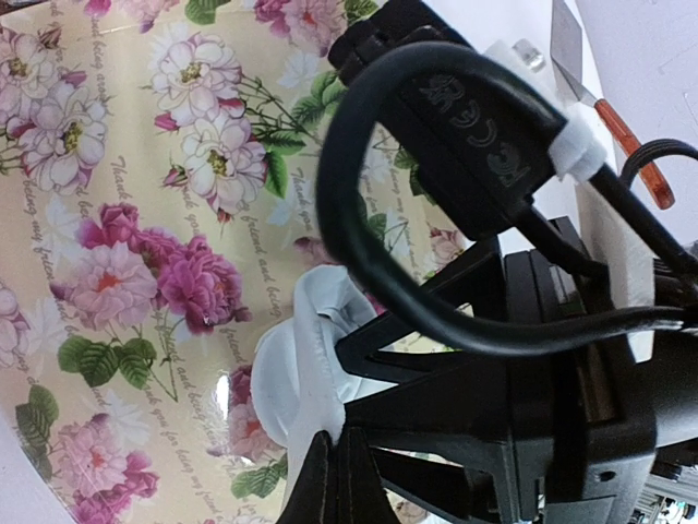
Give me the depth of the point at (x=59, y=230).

Approximately 101mm.

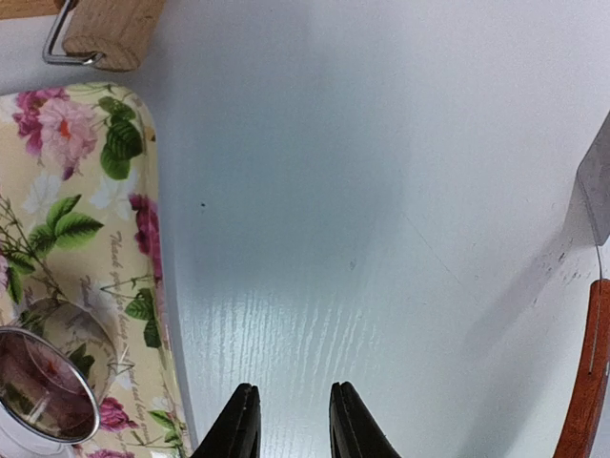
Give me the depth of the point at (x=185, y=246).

Approximately 127mm.

